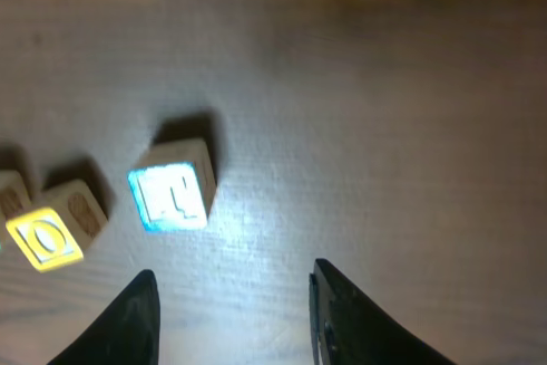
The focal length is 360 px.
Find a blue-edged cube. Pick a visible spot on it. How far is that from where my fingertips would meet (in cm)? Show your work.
Where the fingertips would meet: at (224, 295), depth ≈ 9.5 cm
Blue-edged cube: at (173, 181), depth ≈ 15.2 cm
Forward = object depth - fingertip depth = 15.2 - 9.5 = 5.7 cm
Right of the fingertips ≈ -2.2 cm
Down from the fingertips ≈ -2.7 cm
Straight-line distance = √(forward² + right² + down²) = √(5.7² + (-2.2)² + (-2.7)²) = 6.7 cm
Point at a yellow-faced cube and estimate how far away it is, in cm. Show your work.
Position in the image: (54, 231)
Edges: (40, 199), (82, 257)
Size in pixels = √((82 - 40)² + (257 - 199)²) = 72 px
Real size ≈ 3.5 cm
Depth = focal length · real size / size in pixels = 360 · 3.5 / 72 = 17.5 cm
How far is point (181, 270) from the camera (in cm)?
20.9
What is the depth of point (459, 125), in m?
0.161
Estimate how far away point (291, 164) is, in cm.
17.7
